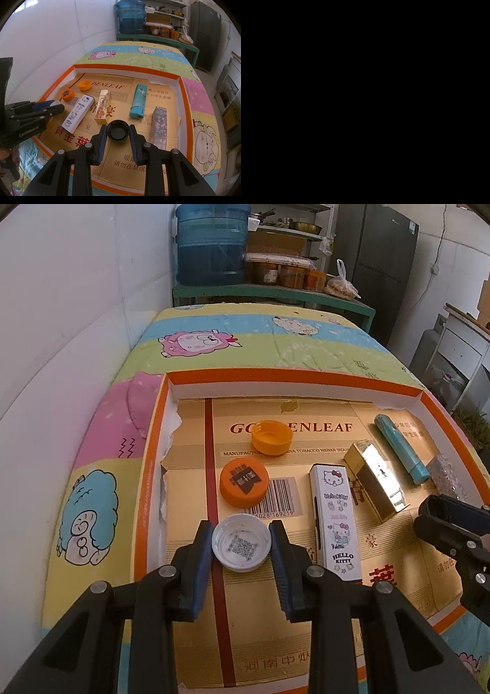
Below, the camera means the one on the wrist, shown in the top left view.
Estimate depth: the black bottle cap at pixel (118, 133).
It's roughly 122 mm from the lens.

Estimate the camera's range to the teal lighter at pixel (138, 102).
Somewhere near 154 mm.

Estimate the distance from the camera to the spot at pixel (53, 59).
About 247 mm from the camera.

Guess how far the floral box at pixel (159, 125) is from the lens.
It's roughly 119 mm from the lens.

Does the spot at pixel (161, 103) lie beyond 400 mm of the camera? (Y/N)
N

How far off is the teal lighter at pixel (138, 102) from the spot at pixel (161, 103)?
51 mm

